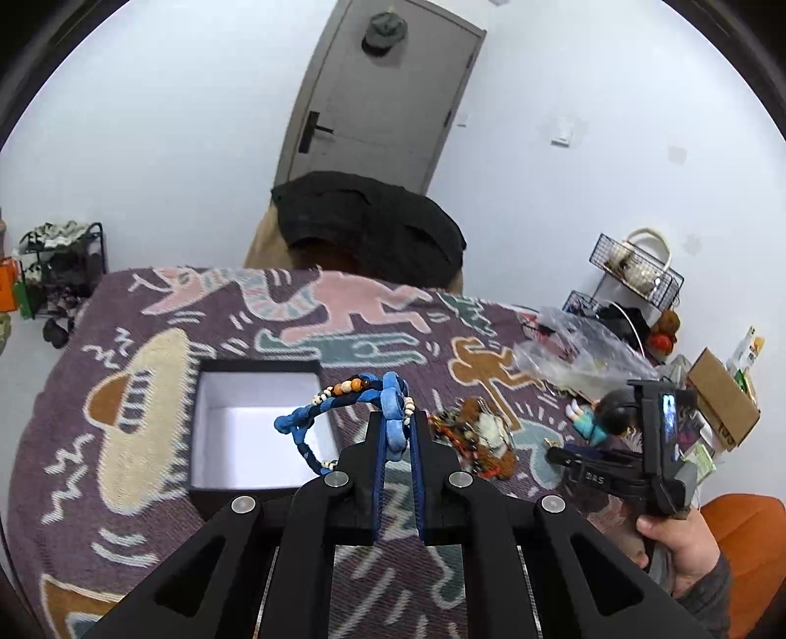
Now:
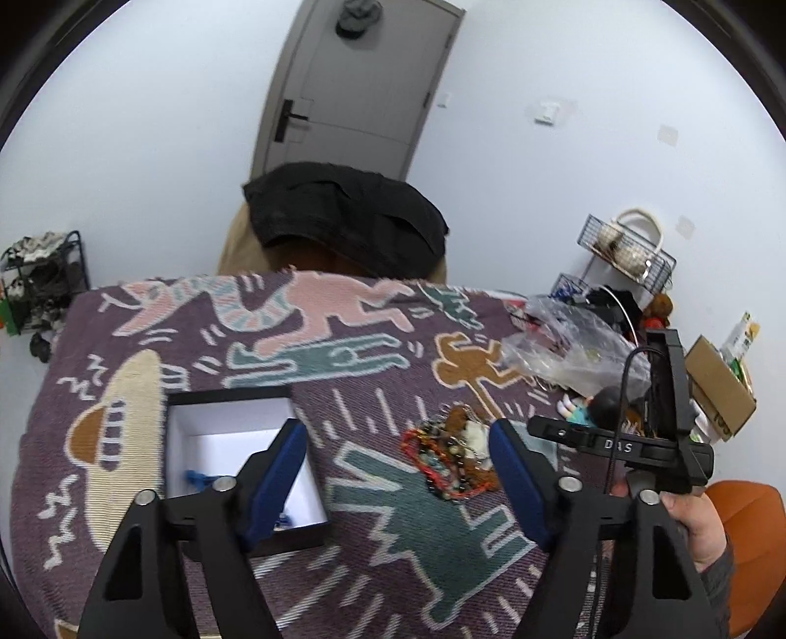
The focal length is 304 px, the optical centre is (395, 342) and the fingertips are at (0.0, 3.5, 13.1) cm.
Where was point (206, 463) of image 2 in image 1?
[230, 435]
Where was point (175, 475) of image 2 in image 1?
[199, 442]
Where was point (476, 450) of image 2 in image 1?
[489, 439]
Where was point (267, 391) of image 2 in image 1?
[298, 365]
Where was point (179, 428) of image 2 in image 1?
[205, 398]
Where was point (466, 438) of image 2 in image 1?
[480, 428]
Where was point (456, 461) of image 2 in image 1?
[469, 446]
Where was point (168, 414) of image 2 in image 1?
[200, 379]
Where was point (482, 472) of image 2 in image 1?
[494, 459]
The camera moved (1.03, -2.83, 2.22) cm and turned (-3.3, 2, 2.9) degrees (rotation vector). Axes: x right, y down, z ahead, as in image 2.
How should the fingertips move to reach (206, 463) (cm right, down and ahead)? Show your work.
Same point in image 1: (230, 435)
Lens distortion: too large to triangulate
Estimated depth ≈ 20.2 cm
Right of the camera ≈ -15.8 cm
Down from the camera ≈ 10.2 cm
Offset = (right, down, depth) - fingertips = (-15.8, 10.2, 20.2) - (0.0, 3.5, 13.1) = (-15.8, 6.7, 7.1) cm
Between the fingers? no
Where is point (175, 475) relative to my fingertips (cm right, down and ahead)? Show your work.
Same point in image 1: (199, 442)
Lens distortion: too large to triangulate
Estimated depth ≈ 15.6 cm
Right of the camera ≈ -15.5 cm
Down from the camera ≈ 9.4 cm
Offset = (right, down, depth) - fingertips = (-15.5, 9.4, 15.6) - (0.0, 3.5, 13.1) = (-15.5, 5.9, 2.5) cm
Between the fingers? no
